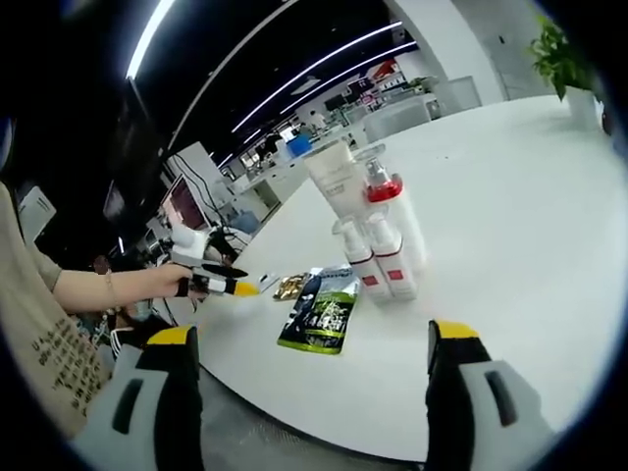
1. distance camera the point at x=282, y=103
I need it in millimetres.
Depth: 4788mm.
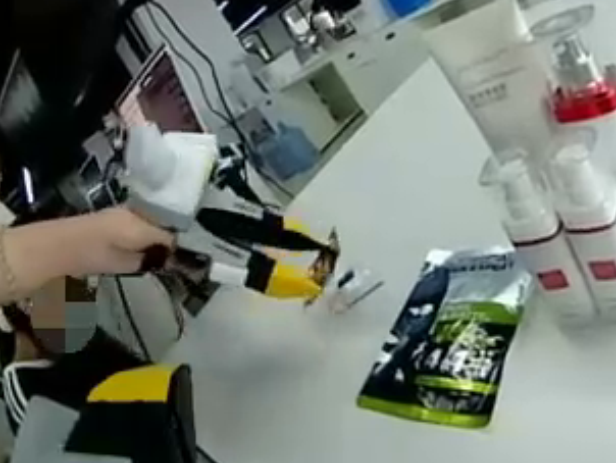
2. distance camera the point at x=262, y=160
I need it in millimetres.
Depth: 3792mm.
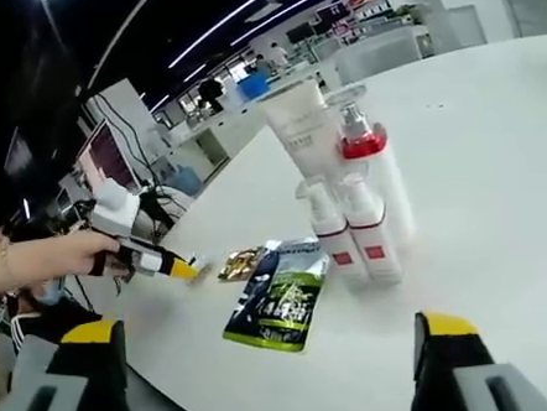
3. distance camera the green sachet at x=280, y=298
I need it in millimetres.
Depth: 280mm.
